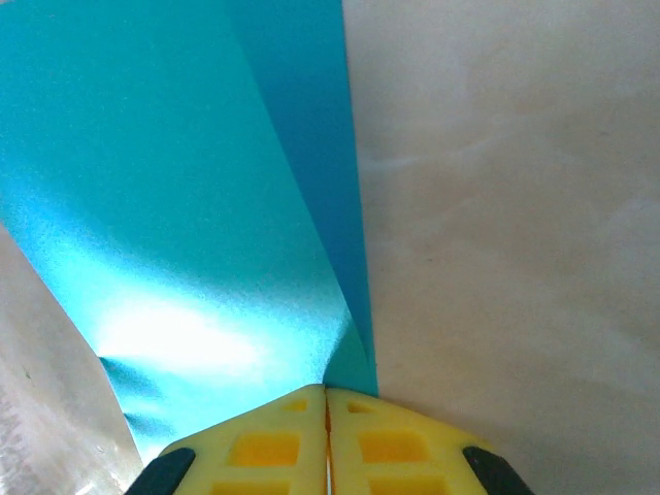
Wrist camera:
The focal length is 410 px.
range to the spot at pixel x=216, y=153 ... 8.2 cm.
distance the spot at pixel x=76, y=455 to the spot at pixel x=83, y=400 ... 5.2 cm.
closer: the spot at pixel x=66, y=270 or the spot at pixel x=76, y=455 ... The spot at pixel x=66, y=270.
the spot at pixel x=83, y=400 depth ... 17.1 cm.
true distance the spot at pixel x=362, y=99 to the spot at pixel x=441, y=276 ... 3.2 cm.
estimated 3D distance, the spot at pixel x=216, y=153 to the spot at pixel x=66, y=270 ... 8.7 cm.
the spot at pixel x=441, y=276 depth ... 6.7 cm.
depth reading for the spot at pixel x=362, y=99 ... 6.5 cm.
